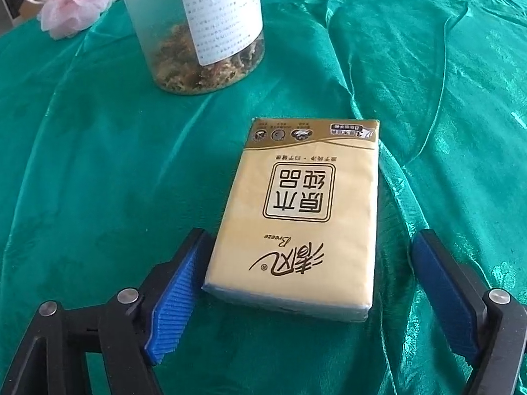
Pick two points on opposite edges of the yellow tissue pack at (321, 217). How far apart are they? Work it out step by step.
True size ~ 5.2 cm
Edges: (223, 212), (376, 221)
Size in pixels = sqrt((376 - 223)**2 + (221 - 212)**2) = 153 px
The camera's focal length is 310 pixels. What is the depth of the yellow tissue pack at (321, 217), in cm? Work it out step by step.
Distance = focal length * true size / size in pixels = 310 * 5.2 / 153 = 10.5 cm
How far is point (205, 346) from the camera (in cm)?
9.2
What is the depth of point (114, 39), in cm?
23.5
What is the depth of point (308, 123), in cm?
12.3
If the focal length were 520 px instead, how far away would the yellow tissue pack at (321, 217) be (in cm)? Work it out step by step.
Distance = focal length * true size / size in pixels = 520 * 5.2 / 153 = 17.7 cm
